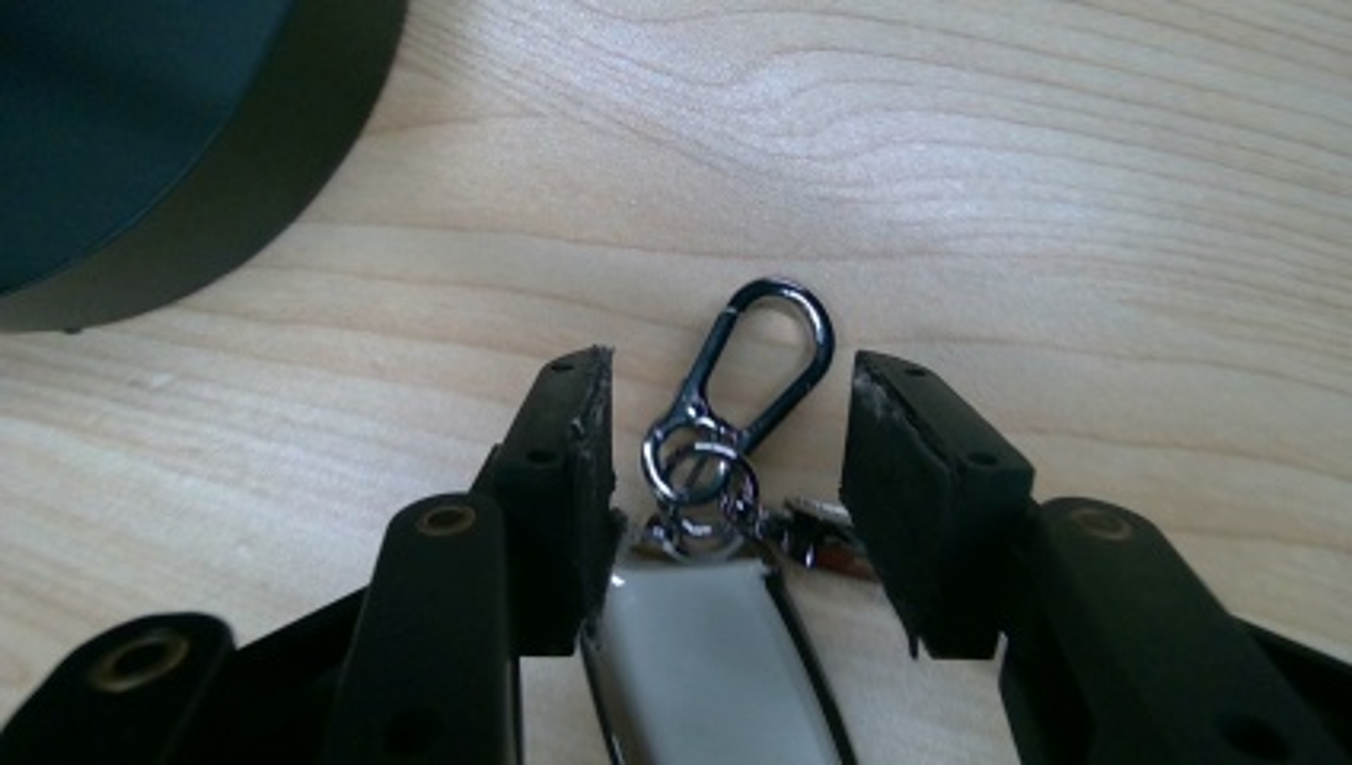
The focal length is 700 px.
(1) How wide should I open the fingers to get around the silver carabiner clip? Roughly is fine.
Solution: The silver carabiner clip is approximately 2 cm in width.
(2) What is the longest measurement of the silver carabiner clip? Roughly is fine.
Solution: The estimated length of the silver carabiner clip is 5 cm.
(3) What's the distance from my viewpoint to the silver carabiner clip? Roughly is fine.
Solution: Looking through the camera, the silver carabiner clip is about 13 cm away.
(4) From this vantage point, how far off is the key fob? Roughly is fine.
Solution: In this image, the depth of the key fob is roughly 12 cm.
